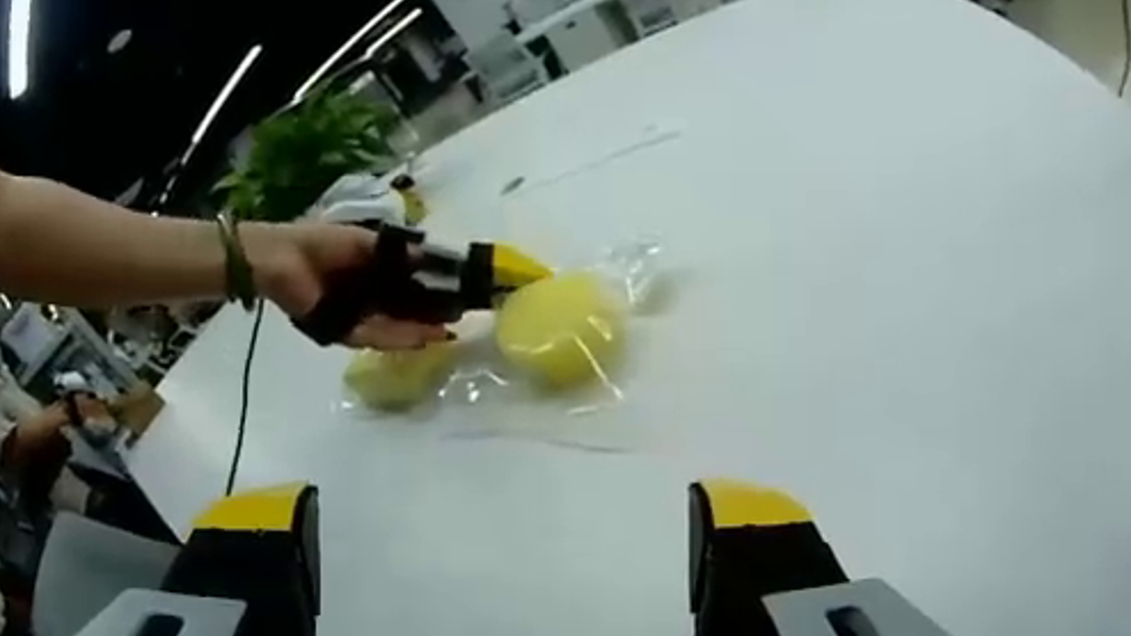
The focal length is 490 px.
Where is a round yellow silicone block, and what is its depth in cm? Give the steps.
Position in the image: (562, 326)
Edge pixels: (525, 369), (606, 288)
Size in the image = √((606 - 525)² + (369 - 288)²) = 115 px
True size ≈ 7.2 cm
Distance = focal length × true size / size in the image = 490 × 7.2 / 115 = 30.7 cm
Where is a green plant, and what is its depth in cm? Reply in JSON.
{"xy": [323, 138], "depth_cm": 86.9}
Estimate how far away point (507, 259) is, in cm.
35.4
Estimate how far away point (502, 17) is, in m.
4.749
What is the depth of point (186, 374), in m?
1.263
